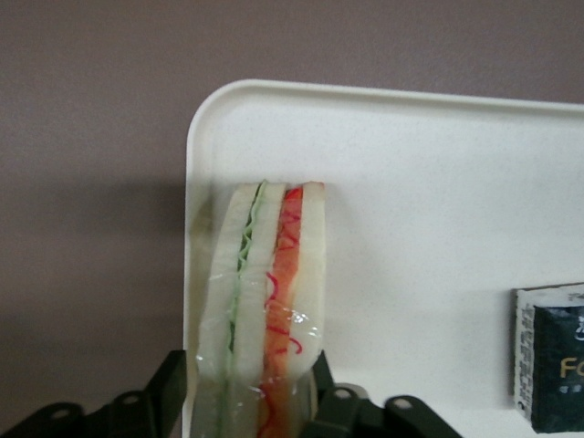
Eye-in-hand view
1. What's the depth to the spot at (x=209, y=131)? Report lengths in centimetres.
19.3
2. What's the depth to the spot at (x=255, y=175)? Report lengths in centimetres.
19.6
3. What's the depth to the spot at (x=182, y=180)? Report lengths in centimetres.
19.9
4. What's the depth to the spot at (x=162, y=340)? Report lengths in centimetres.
21.4
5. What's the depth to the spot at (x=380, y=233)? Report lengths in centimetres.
20.0
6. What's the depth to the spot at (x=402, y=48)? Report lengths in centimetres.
18.5
